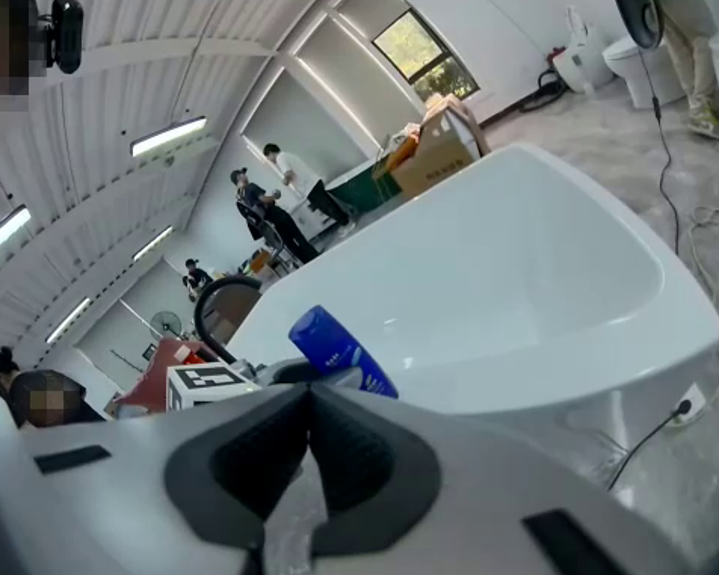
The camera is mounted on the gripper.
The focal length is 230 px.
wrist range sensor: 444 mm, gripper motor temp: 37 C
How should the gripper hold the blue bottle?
Around the middle, with a gentle, even squeeze
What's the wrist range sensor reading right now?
The wrist range sensor reads 444 mm.
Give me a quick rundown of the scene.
It's a large indoor workspace with a ribbed white ceiling and strip lights, seen at a tilt from behind a gripper. A big glossy white tub takes up the middle, with a blue bottle near the gripper's jaws. Several people are in the background, along with a cardboard carton and toilet-like fixtures on the far side.
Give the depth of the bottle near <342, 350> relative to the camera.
0.25 metres
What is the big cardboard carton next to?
The far end of the white tub
